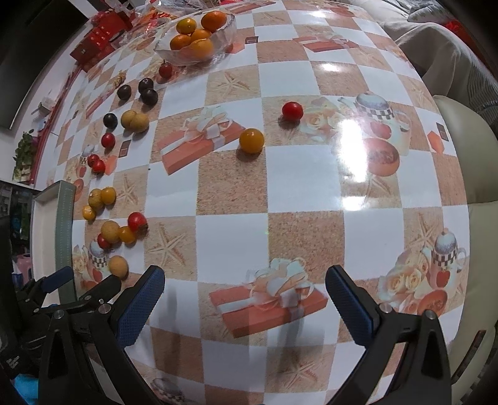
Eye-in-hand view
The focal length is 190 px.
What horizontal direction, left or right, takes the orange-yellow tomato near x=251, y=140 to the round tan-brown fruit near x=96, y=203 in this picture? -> left
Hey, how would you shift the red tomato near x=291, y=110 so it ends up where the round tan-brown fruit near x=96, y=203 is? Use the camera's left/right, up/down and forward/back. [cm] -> 23.4 centimetres to the left, 8.3 centimetres down, 3.5 centimetres forward
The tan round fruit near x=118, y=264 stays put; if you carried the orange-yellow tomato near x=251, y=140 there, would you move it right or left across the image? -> left
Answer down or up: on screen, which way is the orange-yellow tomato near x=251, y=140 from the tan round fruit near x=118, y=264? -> up
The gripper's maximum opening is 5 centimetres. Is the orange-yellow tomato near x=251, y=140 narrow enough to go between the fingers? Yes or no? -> yes
